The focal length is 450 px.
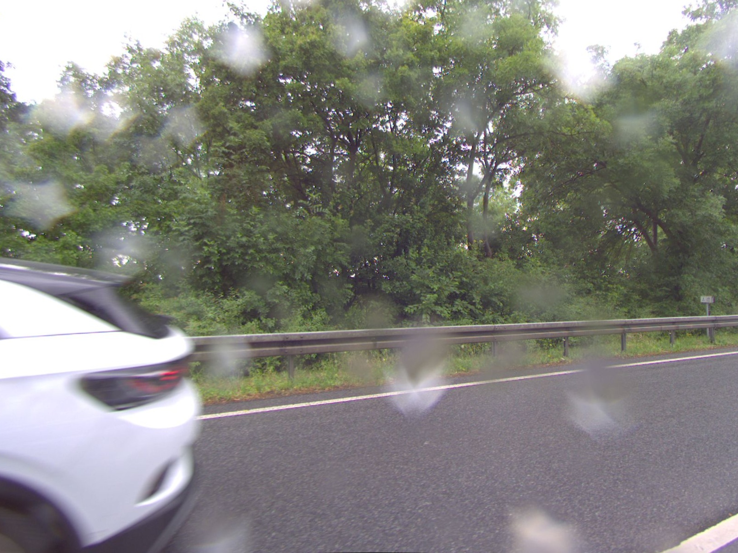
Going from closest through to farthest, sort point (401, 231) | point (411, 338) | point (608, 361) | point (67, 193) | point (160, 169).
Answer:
1. point (411, 338)
2. point (608, 361)
3. point (67, 193)
4. point (401, 231)
5. point (160, 169)

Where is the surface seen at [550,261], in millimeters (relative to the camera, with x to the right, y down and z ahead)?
(5811, -477, 14388)

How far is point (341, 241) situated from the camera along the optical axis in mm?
10813

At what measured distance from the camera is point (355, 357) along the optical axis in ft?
29.7

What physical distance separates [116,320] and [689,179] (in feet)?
68.0

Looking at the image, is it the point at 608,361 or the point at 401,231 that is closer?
the point at 608,361

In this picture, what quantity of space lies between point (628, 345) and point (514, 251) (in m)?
5.67

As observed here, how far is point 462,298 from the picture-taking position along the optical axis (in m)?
11.7

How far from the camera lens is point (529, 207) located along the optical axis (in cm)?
1830

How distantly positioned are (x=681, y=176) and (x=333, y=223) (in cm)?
1320

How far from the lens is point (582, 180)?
16066mm

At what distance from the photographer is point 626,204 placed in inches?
718

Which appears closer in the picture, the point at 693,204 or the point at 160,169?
the point at 160,169

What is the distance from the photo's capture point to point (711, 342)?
1155 centimetres

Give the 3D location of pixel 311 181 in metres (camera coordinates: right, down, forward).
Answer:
(-1.53, -2.41, 12.00)

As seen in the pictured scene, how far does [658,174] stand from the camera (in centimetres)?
1333

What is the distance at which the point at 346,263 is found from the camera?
10.2 metres

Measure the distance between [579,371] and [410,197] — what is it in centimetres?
600

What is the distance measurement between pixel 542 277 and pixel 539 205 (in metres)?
6.64

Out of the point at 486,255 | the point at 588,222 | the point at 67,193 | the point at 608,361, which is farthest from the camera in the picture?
the point at 588,222

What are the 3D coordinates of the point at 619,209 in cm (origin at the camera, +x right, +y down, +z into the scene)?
(1012, -258, 1815)

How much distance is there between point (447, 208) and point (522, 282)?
11.0 feet

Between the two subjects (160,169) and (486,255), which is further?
(486,255)
